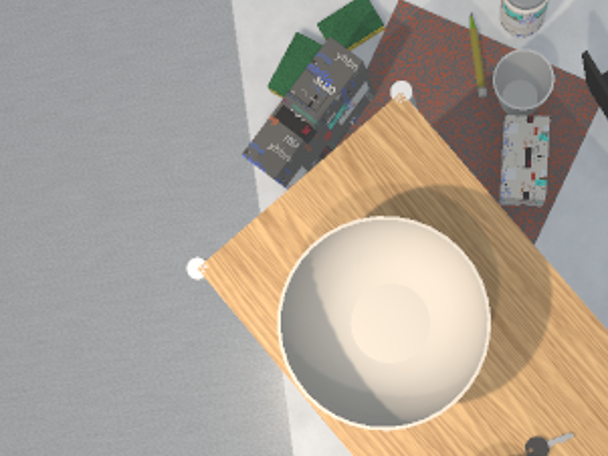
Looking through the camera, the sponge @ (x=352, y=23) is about 134cm away.
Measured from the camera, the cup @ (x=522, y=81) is 129cm away.
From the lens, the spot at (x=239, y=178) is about 212cm away.
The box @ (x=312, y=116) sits 119cm from the camera.
